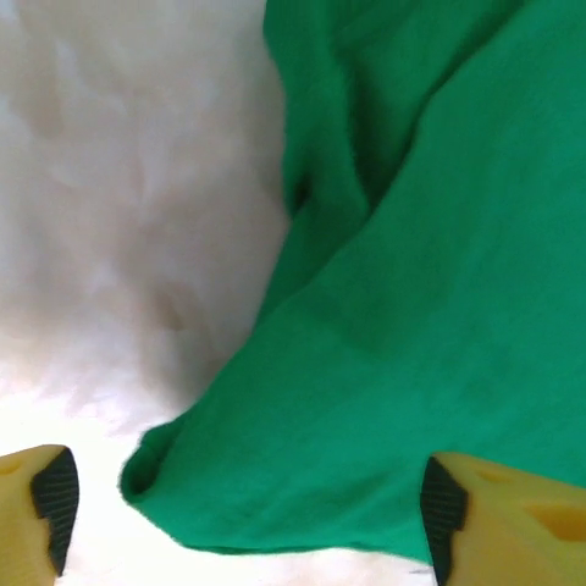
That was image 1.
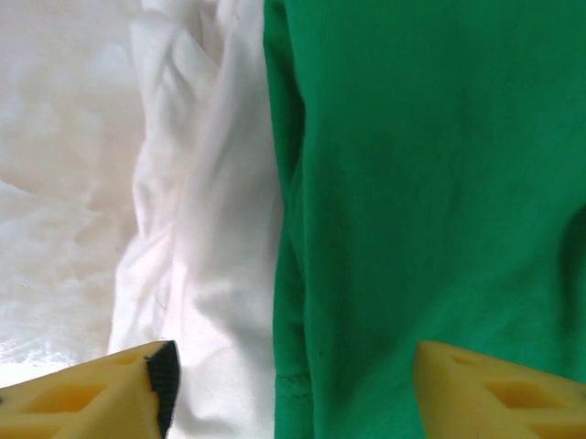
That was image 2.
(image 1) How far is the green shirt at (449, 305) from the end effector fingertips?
8 centimetres.
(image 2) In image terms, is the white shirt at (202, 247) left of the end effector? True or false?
True.
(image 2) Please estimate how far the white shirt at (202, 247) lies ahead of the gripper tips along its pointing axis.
5 centimetres.
